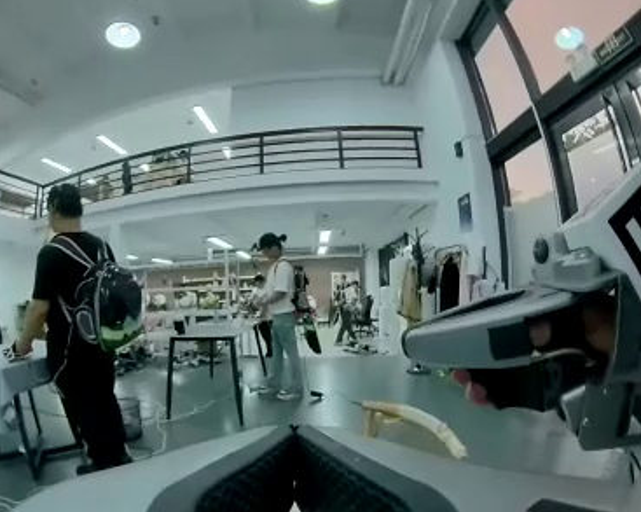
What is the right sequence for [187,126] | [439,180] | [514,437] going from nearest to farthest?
[514,437] → [439,180] → [187,126]

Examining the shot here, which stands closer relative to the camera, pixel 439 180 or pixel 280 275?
pixel 280 275

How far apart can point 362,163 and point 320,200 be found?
1.100 metres

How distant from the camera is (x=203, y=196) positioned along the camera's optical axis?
437.7cm

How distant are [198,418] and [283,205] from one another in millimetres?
3443

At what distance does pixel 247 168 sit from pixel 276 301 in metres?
3.175

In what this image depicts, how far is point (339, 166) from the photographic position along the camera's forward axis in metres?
4.667

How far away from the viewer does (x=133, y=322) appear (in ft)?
3.776

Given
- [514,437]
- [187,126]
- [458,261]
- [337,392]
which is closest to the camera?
[514,437]

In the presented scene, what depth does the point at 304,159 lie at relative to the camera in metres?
4.705

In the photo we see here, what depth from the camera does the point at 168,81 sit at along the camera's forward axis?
4.714 metres

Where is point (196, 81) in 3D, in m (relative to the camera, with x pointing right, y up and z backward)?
(-2.466, 3.752, -4.785)

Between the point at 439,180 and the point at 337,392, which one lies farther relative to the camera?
the point at 439,180

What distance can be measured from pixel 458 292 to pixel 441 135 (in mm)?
2495

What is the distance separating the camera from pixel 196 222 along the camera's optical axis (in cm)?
502.5

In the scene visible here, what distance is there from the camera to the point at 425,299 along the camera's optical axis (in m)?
3.981

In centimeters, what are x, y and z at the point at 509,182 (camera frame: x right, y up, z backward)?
(250.2, 101.9, -320.1)

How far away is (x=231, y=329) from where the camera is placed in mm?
2238

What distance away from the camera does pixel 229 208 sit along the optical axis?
4402 mm

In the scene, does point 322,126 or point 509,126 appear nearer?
point 509,126

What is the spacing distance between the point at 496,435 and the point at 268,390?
2.243m

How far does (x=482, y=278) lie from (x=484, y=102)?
2.536 metres

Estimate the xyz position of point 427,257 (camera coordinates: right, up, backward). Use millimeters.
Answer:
(1636, -5, -4006)
